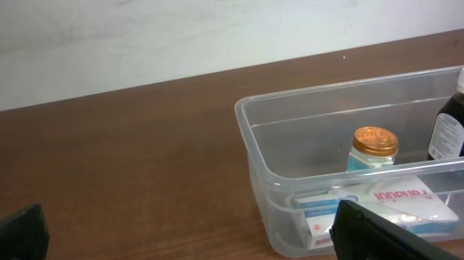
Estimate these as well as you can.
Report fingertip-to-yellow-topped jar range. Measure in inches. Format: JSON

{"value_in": 10.8}

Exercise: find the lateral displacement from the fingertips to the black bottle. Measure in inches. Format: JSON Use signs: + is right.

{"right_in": 10.1}

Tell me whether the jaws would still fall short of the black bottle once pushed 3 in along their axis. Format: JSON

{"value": true}

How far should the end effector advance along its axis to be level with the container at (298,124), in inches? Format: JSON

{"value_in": 8.5}

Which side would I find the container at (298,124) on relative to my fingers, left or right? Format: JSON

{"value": "right"}

